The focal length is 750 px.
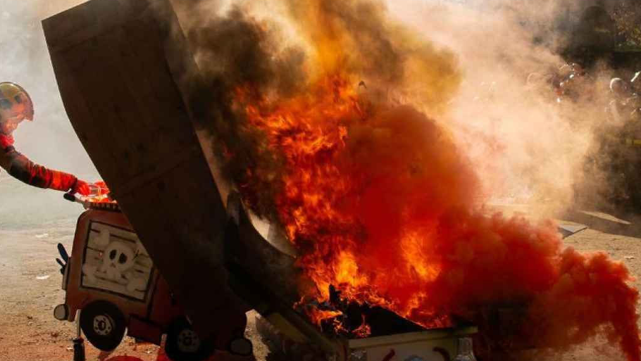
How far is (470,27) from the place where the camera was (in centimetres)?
896

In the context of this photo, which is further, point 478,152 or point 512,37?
point 512,37

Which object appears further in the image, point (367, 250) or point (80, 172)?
point (80, 172)

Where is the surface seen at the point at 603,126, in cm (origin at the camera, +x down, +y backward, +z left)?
(-98, -1346, -509)

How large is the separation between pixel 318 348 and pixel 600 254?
6.83 feet

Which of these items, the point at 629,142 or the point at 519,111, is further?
the point at 629,142

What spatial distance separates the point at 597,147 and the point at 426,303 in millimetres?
9631

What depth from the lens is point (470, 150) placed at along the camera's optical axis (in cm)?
634

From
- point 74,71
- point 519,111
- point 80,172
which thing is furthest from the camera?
point 80,172

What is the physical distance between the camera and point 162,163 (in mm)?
5173

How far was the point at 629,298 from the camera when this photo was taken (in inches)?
203

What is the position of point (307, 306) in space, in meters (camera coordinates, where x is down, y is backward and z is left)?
(0.84, -5.11, 0.09)

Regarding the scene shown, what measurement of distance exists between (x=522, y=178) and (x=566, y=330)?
649cm

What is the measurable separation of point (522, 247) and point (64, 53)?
11.3ft

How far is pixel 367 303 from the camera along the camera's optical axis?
202 inches

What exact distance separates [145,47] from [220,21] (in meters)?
0.99

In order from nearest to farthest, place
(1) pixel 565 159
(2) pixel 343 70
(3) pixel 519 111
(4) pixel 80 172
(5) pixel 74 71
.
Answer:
(5) pixel 74 71
(2) pixel 343 70
(3) pixel 519 111
(1) pixel 565 159
(4) pixel 80 172

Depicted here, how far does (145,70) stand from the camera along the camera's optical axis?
504cm

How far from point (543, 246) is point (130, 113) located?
10.1 ft

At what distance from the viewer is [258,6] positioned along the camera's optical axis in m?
5.98

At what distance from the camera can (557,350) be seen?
17.1ft

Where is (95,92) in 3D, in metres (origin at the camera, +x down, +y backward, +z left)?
(-0.60, -5.01, 1.52)

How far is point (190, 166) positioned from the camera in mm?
5235
